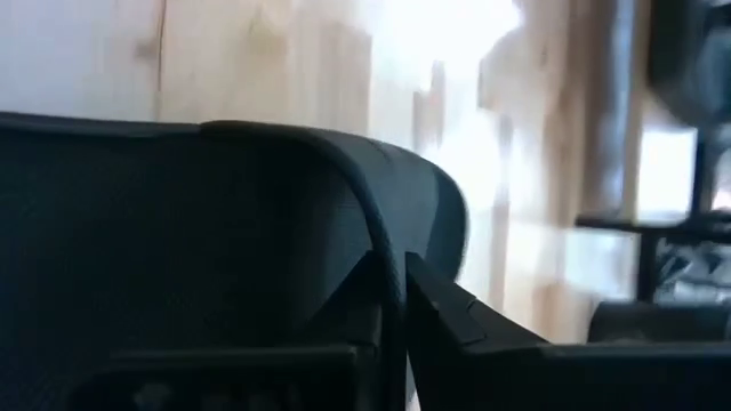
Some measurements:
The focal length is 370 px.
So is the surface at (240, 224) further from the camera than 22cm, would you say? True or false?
False
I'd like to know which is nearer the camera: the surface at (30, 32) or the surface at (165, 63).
Pretty sure it's the surface at (30, 32).
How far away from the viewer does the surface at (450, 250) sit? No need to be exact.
About 18cm.
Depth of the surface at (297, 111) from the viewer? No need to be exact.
Its depth is about 16cm.
